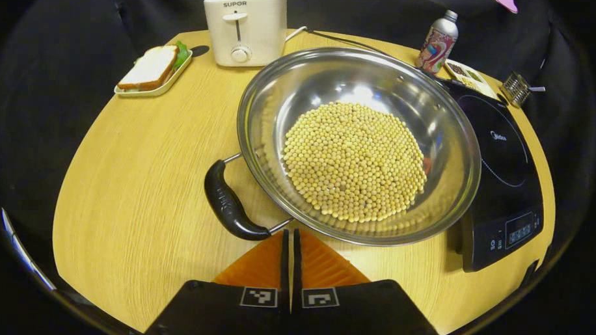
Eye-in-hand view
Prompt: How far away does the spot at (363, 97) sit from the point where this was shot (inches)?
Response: 10.1

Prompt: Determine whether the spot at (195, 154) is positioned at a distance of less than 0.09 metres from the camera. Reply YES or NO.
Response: NO.

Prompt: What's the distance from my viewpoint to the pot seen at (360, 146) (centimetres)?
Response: 23.2

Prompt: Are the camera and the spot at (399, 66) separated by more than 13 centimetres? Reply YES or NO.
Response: YES.

